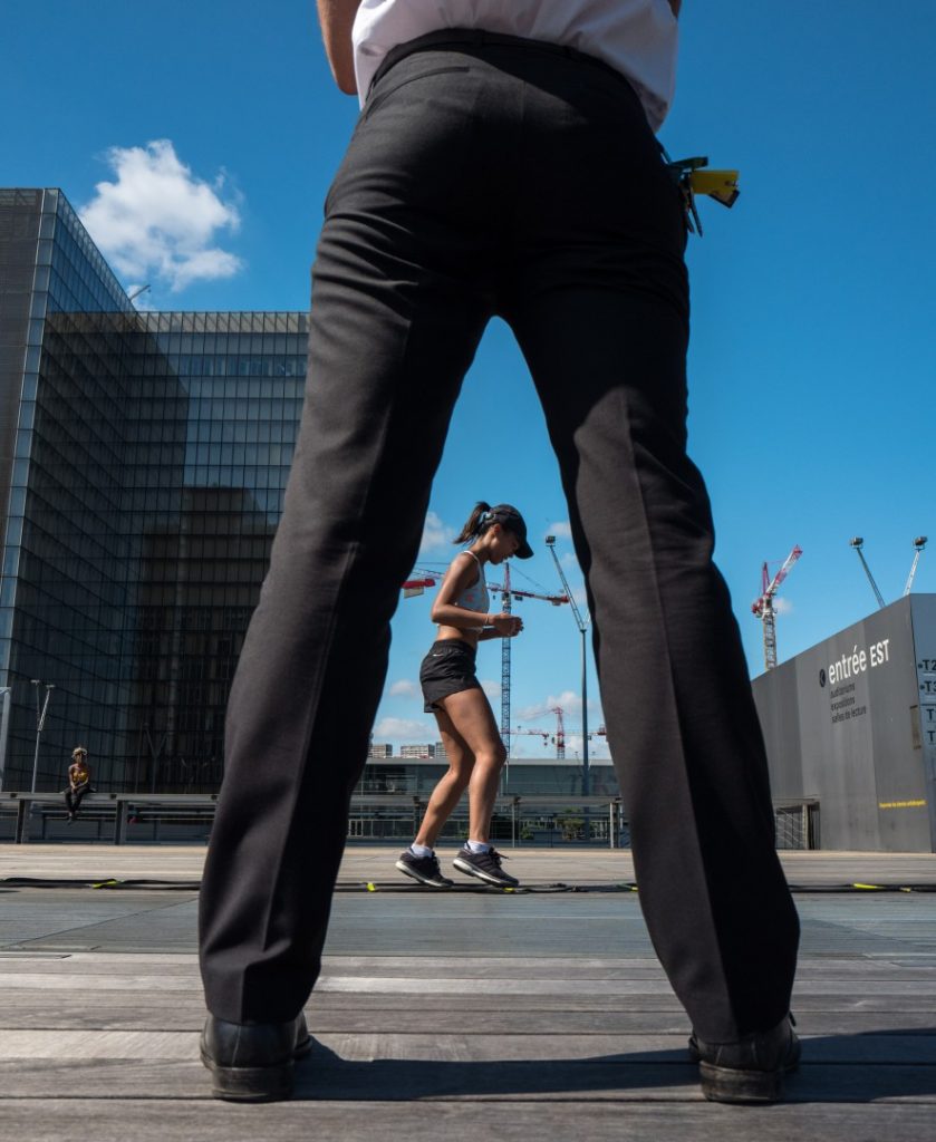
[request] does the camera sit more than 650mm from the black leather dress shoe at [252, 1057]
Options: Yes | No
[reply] Yes
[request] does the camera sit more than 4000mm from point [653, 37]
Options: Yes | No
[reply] No
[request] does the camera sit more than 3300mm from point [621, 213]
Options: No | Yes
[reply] No
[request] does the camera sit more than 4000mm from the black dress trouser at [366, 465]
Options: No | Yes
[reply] No
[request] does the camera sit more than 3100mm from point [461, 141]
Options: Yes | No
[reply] No
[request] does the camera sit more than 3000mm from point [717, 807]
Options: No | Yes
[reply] No
